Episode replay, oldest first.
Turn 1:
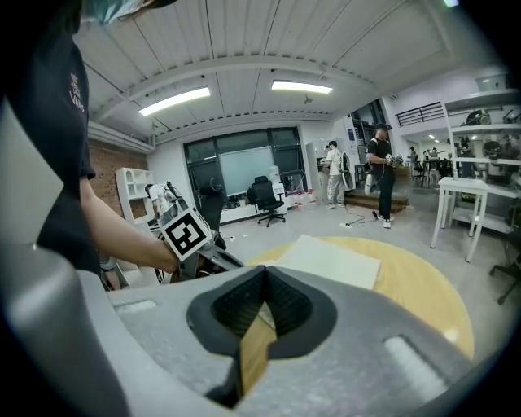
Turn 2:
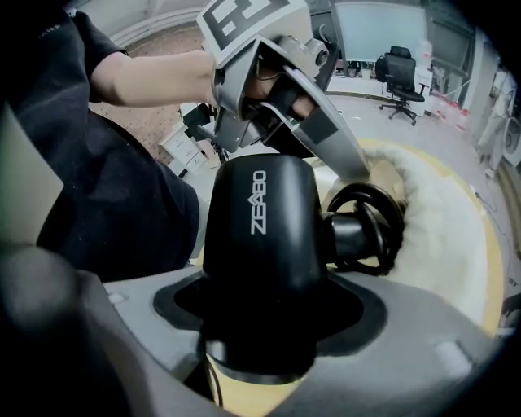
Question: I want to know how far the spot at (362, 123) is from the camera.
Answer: Relative to the camera, the spot at (362, 123) sits at a depth of 1.30 metres.

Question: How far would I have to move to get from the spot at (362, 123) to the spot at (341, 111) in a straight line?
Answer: The spot at (341, 111) lies at a distance from the spot at (362, 123) of about 0.59 metres.

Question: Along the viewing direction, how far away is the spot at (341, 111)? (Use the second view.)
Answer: The range from the camera to the spot at (341, 111) is 1.64 metres.

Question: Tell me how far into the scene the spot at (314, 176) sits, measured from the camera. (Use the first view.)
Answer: The spot at (314, 176) has a depth from the camera of 3.40 metres.

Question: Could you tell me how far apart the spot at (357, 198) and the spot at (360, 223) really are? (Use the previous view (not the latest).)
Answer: As the crow flies, the spot at (357, 198) to the spot at (360, 223) is 1.49 metres.

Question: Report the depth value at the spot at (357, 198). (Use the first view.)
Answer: The camera is separated from the spot at (357, 198) by 2.98 metres.

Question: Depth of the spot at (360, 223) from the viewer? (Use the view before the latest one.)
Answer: The depth of the spot at (360, 223) is 1.88 metres.

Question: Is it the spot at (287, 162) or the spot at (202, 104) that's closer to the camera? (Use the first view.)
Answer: Between the spot at (287, 162) and the spot at (202, 104), the one that comes first in depth is the spot at (202, 104).

